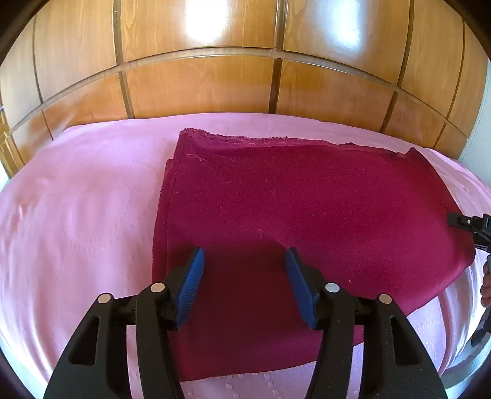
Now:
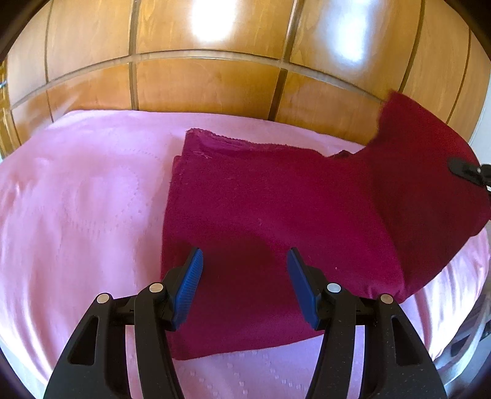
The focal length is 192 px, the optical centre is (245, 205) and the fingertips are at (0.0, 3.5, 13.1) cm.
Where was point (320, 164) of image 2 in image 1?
[326, 157]
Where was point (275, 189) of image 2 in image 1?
[277, 189]
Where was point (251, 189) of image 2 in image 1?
[252, 191]
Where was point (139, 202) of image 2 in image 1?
[131, 215]
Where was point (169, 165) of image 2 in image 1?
[161, 172]
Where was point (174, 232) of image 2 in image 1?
[166, 245]
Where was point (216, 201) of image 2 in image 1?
[214, 209]
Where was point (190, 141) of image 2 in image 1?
[183, 142]
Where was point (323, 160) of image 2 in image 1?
[329, 151]
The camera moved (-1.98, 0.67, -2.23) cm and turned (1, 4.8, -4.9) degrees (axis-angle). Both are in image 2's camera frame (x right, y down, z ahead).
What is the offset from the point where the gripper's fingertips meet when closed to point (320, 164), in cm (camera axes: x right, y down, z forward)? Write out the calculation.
Match in image 1: (326, 157)
Lens distortion: too large to triangulate
Depth by eye ≈ 25.7 cm
Right of the camera ≈ 10.8 cm
Down from the camera ≈ -5.9 cm
Offset = (right, down, depth) - fingertips = (10.8, -5.9, 25.7) - (0.0, 3.5, 13.1) = (10.8, -9.4, 12.6) cm
Between the fingers? no
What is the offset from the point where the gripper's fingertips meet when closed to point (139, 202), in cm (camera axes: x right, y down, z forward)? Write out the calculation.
Match in image 1: (131, 215)
Lens distortion: too large to triangulate
Depth by eye ≈ 20.9 cm
Right of the camera ≈ -13.1 cm
Down from the camera ≈ -0.5 cm
Offset = (right, down, depth) - fingertips = (-13.1, -0.5, 20.9) - (0.0, 3.5, 13.1) = (-13.1, -4.0, 7.8) cm
Between the fingers? no
